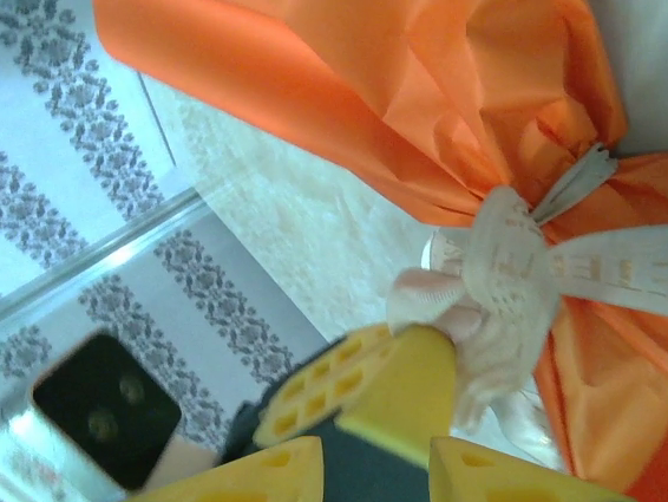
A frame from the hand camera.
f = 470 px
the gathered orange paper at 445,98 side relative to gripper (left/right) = right
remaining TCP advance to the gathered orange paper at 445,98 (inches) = 3
